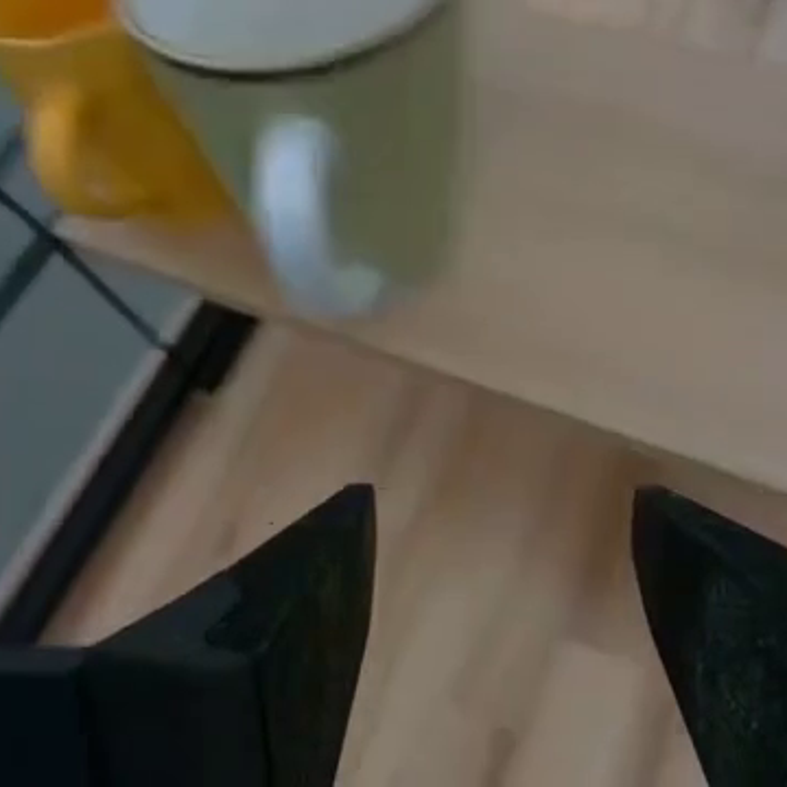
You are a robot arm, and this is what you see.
Input: If the orange mug at pixel (121, 165) had been mistakenly moved to exactly where the ribbed teal ceramic mug at pixel (309, 84) is, which way would it need to go back in the image, left or right?
1. right
2. left
Output: 2
Input: If the image were rotated by four quarter turns, would the orange mug at pixel (121, 165) sit on the right or left?
1. left
2. right
Output: 1
Input: If a ripple spread out evenly in all directions from the camera, which object would it pass first, the ribbed teal ceramic mug at pixel (309, 84) or the orange mug at pixel (121, 165)?
1. the ribbed teal ceramic mug
2. the orange mug
Output: 1
